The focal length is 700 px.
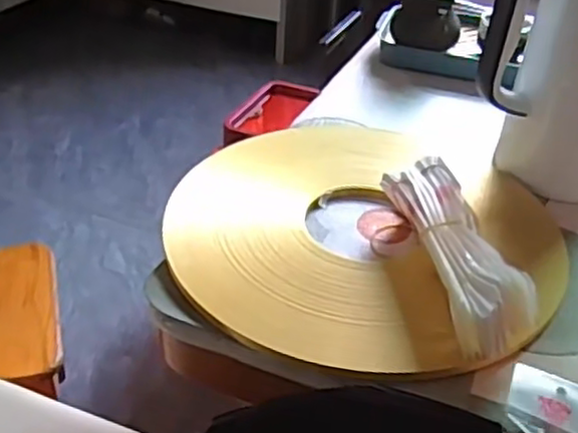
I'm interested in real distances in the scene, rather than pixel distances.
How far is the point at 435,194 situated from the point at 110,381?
30.45 inches

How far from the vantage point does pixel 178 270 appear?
0.614 m

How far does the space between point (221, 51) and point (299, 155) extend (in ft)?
5.918

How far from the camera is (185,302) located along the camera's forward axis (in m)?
0.593

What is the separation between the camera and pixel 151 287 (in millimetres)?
613

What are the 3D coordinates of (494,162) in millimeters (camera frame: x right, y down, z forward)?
(240, -63, 803)

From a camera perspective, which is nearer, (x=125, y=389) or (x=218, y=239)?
(x=218, y=239)

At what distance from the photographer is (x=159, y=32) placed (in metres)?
2.570

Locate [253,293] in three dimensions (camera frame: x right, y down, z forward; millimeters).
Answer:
(-31, 66, 600)

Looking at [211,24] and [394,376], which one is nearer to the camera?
[394,376]

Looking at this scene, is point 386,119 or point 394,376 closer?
point 394,376

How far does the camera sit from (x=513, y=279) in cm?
52.3

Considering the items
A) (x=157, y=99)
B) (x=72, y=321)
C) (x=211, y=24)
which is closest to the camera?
(x=72, y=321)

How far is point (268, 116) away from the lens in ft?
4.266

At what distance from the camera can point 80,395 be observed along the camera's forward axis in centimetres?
123.0

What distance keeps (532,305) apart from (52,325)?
66.8cm

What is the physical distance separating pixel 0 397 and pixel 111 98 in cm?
158.1

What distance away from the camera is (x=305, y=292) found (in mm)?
602

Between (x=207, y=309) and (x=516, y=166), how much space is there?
39.5 centimetres

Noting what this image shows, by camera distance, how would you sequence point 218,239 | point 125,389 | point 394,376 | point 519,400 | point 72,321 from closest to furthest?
point 519,400 → point 394,376 → point 218,239 → point 125,389 → point 72,321

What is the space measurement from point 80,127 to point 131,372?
0.987 m

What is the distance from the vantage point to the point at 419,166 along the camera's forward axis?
2.234 feet

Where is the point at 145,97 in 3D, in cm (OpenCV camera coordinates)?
(-45.5, -37.6, 221.7)
